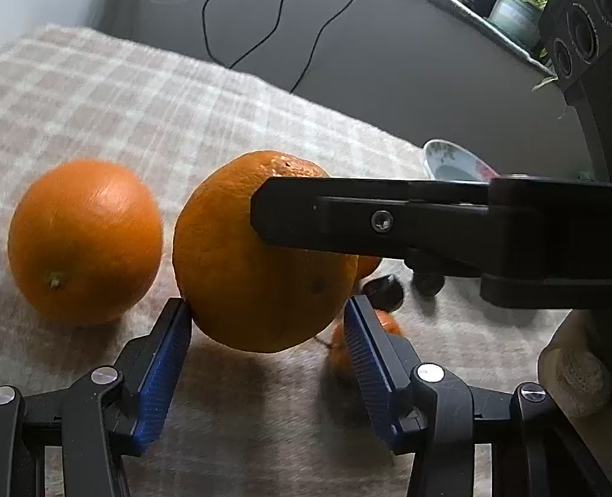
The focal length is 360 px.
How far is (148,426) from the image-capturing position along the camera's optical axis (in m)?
0.070

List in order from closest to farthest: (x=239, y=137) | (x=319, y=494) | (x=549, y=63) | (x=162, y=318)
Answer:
(x=162, y=318) → (x=319, y=494) → (x=239, y=137) → (x=549, y=63)

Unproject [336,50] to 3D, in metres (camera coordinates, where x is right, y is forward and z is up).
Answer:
(0.062, 0.575, 0.350)

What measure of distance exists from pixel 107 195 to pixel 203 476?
113 mm

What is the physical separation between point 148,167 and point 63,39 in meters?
0.204

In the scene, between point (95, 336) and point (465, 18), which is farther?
point (465, 18)

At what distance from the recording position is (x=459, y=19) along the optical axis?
52.8 cm

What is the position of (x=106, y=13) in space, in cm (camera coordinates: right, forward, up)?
(-33.2, 44.7, 39.5)

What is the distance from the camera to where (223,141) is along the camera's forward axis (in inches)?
10.11

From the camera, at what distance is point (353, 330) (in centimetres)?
11.3

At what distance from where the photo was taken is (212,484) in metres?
0.118

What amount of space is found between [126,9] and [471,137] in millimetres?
761

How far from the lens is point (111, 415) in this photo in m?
0.066

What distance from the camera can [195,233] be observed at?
0.358ft

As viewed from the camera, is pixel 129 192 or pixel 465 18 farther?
pixel 465 18

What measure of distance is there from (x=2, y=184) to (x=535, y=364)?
0.404 meters

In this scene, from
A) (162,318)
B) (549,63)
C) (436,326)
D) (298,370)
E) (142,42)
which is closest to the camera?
(162,318)

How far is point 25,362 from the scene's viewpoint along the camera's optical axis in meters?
0.109

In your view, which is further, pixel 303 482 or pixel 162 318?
pixel 303 482

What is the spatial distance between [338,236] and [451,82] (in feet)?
2.284

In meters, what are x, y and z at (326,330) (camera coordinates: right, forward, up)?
(0.012, 0.191, -0.044)

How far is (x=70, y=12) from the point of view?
330 millimetres

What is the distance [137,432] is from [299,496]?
0.098 metres
